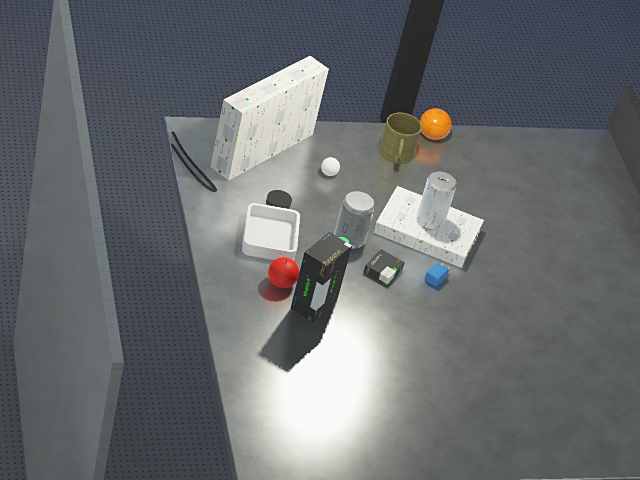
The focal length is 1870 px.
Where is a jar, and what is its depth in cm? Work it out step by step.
Location: (355, 218)
Edges: (339, 215), (369, 223)
Apparent size = √((369 - 339)² + (223 - 215)²) = 31 px
Actual size ≈ 6.8 cm
Distance = focal length × actual size / apparent size = 1870 × 6.8 / 31 = 410.2 cm
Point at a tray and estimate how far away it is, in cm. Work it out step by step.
Location: (270, 232)
Edges: (244, 228), (297, 237)
Apparent size = √((297 - 244)² + (237 - 228)²) = 54 px
Actual size ≈ 11.9 cm
Distance = focal length × actual size / apparent size = 1870 × 11.9 / 54 = 412.1 cm
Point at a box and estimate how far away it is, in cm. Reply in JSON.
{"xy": [268, 117], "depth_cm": 420.9}
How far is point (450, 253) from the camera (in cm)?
415.5
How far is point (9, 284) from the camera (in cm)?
495.1
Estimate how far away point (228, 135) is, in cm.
417.2
